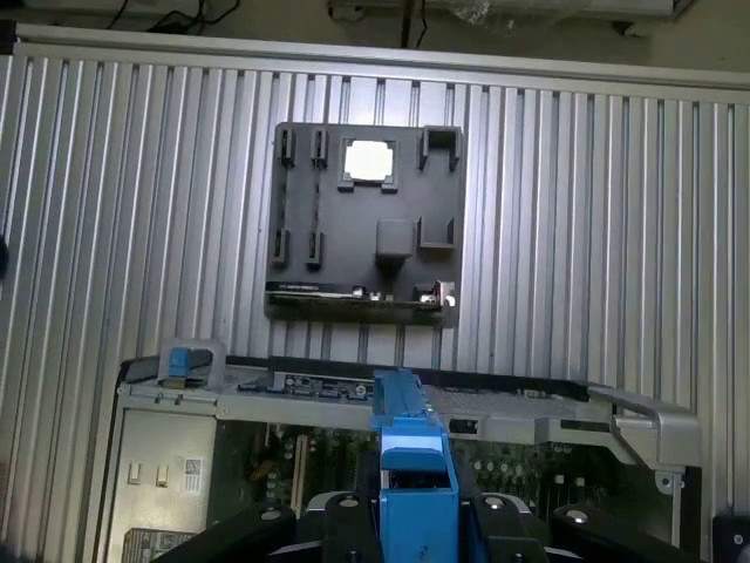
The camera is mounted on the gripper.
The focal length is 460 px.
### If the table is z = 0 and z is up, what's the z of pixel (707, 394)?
0 mm

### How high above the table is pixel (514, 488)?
19 mm

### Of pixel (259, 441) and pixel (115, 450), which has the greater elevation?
pixel (115, 450)

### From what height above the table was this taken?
494 mm

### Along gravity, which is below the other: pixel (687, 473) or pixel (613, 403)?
pixel (613, 403)

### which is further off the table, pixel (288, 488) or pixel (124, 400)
pixel (124, 400)

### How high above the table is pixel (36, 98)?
0 mm

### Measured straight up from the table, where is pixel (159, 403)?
169 mm

